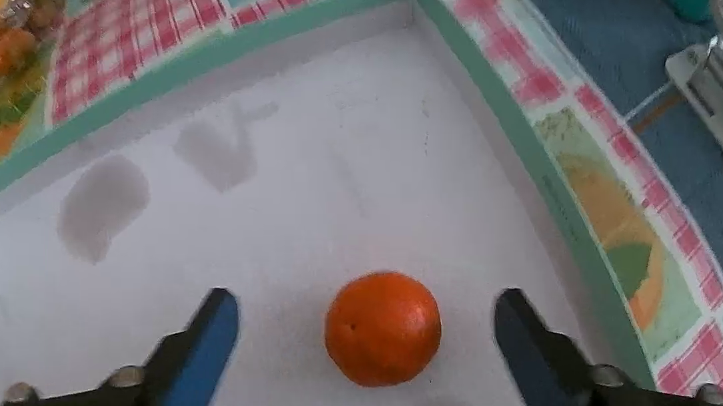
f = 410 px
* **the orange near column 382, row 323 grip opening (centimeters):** 3.4
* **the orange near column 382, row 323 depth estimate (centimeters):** 11.0
